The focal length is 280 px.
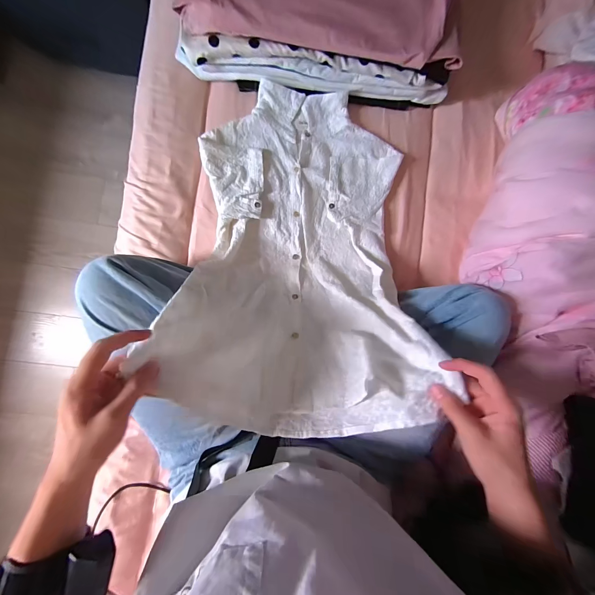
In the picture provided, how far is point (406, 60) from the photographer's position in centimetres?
50.6

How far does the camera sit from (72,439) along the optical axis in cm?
25.5

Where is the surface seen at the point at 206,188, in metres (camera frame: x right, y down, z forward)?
(-0.188, -0.226, 0.574)

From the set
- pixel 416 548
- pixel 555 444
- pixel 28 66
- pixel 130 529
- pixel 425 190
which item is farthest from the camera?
pixel 28 66

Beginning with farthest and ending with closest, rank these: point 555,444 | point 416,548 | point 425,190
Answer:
point 425,190, point 555,444, point 416,548

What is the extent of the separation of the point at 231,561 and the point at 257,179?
0.572 metres

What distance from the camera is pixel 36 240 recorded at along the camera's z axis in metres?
1.061

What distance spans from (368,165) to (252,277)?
1.161 feet

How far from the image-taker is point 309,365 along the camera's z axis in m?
0.459

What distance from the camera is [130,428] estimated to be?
0.526m

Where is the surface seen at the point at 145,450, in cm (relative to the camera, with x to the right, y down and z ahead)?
(-29.3, 29.4, 53.3)

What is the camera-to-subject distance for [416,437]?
1.506ft

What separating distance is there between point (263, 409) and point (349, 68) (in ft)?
2.107

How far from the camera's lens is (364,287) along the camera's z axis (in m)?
0.531

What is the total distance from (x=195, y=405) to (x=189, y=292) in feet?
0.569

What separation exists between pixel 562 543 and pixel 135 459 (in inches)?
27.21

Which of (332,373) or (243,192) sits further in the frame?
(243,192)

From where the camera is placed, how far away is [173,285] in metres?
0.445

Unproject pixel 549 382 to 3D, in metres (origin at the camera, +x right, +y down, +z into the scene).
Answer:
(0.393, 0.133, 0.433)

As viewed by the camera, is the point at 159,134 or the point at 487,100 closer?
the point at 159,134

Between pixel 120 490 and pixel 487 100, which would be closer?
pixel 120 490

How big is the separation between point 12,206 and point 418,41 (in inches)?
53.25

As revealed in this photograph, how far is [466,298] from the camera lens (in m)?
0.442
